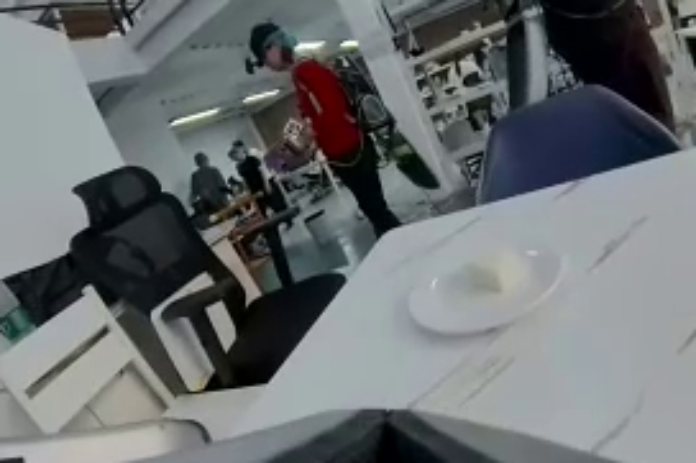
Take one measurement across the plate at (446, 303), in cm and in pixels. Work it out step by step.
Physical size ≈ 14.0 cm
Edges: (410, 311), (562, 276)
Size in the image = √((562 − 410)² + (311 − 276)²) = 156 px
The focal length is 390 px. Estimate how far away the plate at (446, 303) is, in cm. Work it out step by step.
Distance from the camera = focal length × physical size ÷ size in the image = 390 × 14.0 ÷ 156 = 35.0 cm
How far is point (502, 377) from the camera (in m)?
0.240
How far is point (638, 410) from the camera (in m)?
0.171
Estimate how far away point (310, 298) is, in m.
1.255
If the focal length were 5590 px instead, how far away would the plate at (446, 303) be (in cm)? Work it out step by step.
Distance from the camera = focal length × physical size ÷ size in the image = 5590 × 14.0 ÷ 156 = 501.7 cm
